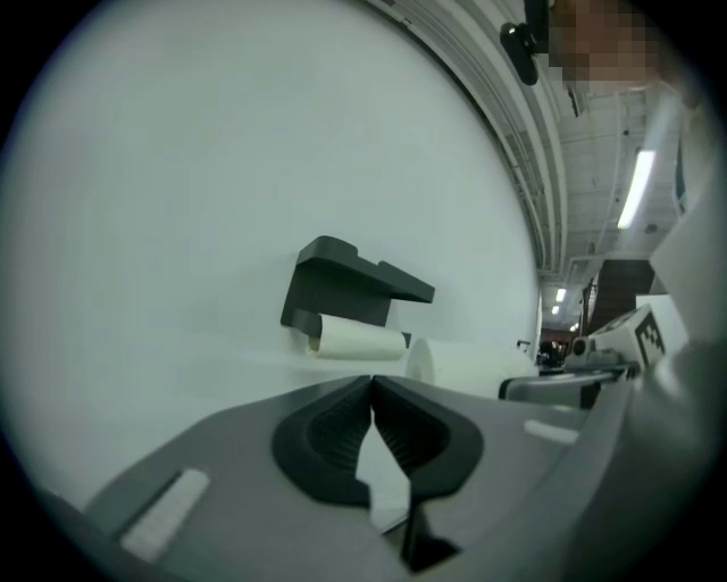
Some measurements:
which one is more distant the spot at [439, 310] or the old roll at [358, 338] The spot at [439, 310]
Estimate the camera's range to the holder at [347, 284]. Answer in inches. 9.9 in
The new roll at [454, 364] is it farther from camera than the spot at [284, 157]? No
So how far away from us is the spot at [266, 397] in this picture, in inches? 7.4 in
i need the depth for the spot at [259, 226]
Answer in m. 0.186 m
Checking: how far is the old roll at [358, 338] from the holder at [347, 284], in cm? 10.5 cm
